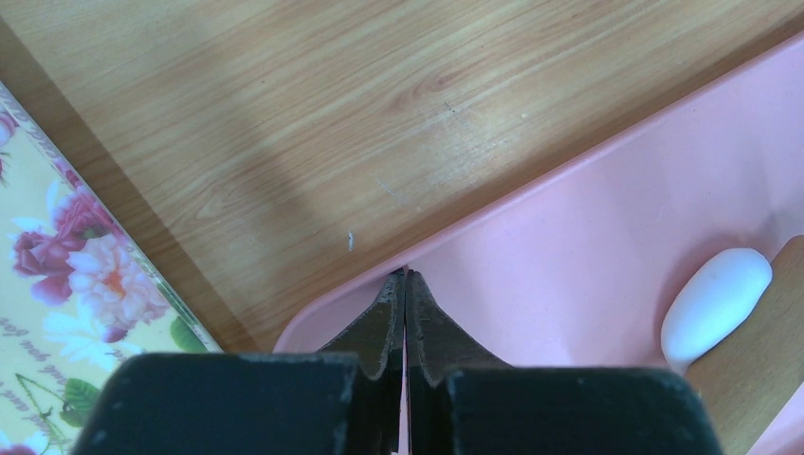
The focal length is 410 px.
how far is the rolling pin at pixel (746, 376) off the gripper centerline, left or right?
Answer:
130mm right
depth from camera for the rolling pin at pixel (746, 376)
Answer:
155mm
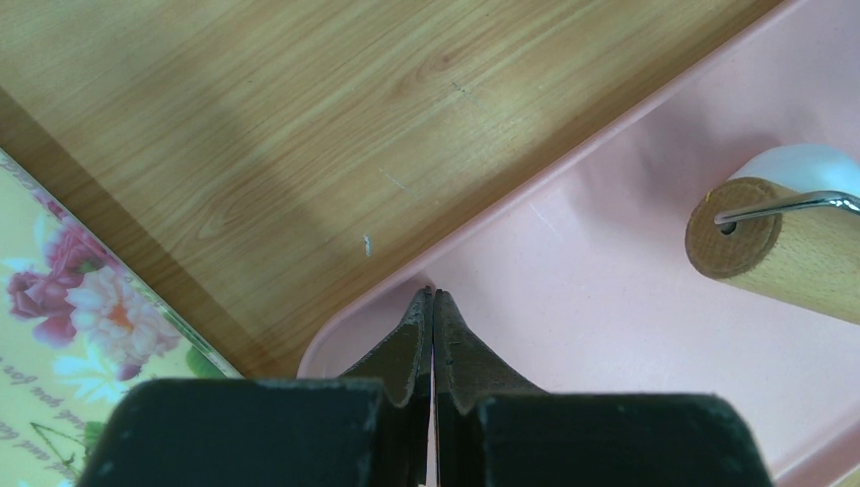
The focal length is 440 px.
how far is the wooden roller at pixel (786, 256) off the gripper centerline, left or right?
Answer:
89mm right
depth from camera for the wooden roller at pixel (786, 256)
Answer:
108mm
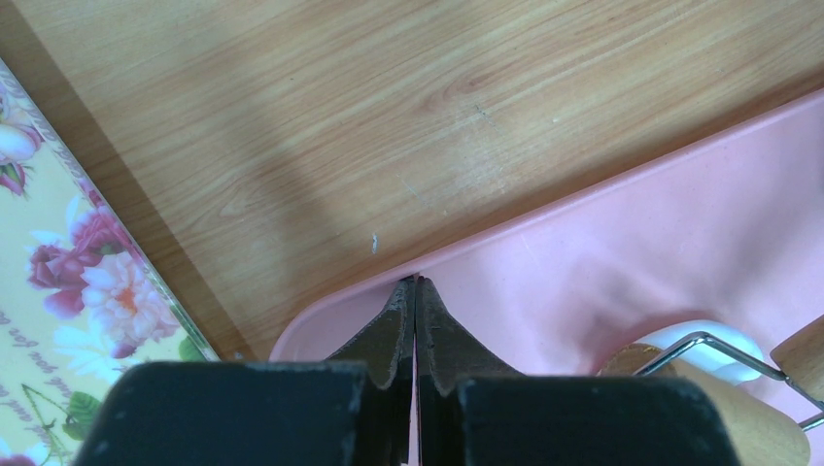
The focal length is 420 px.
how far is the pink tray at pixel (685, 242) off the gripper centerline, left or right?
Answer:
109mm right
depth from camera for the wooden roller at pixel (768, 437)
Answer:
137mm
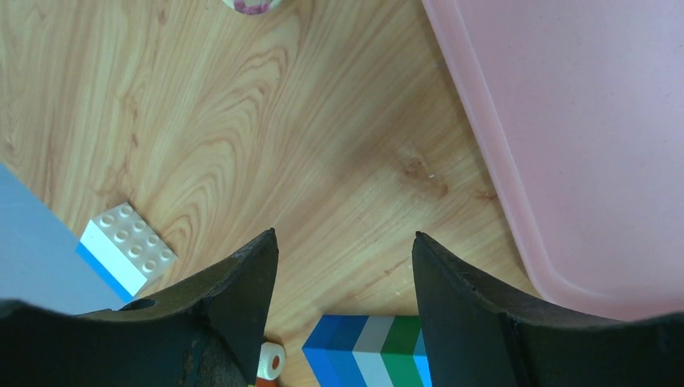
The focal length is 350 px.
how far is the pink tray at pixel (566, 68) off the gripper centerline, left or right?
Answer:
85mm right
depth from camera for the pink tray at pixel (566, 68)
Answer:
133mm
